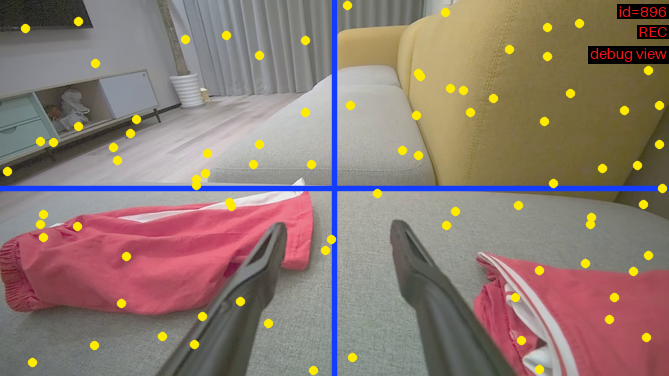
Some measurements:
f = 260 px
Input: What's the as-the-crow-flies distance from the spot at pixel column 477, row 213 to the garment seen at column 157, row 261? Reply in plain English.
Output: The straight-line distance between the spot at pixel column 477, row 213 and the garment seen at column 157, row 261 is 0.362 m.
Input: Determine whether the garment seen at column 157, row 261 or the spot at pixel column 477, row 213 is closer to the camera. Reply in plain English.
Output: Between the garment seen at column 157, row 261 and the spot at pixel column 477, row 213, the lens is nearest to the garment seen at column 157, row 261.
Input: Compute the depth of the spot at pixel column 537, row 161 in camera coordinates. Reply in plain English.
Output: The camera is separated from the spot at pixel column 537, row 161 by 0.433 m.
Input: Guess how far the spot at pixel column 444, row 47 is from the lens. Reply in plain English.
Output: Relative to the camera, the spot at pixel column 444, row 47 sits at a depth of 0.638 m.
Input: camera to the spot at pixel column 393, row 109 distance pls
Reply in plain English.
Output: In this image, the depth of the spot at pixel column 393, row 109 is roughly 0.894 m.
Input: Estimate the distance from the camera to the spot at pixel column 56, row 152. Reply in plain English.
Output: From the lens, the spot at pixel column 56, row 152 is about 1.997 m away.
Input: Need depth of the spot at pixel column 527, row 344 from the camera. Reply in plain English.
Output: Looking through the camera, the spot at pixel column 527, row 344 is about 0.166 m away.
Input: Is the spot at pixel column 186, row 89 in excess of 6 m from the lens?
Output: Nope.
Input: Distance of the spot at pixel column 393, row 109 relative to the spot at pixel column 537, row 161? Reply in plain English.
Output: The distance of the spot at pixel column 537, row 161 from the spot at pixel column 393, row 109 is about 0.551 m.
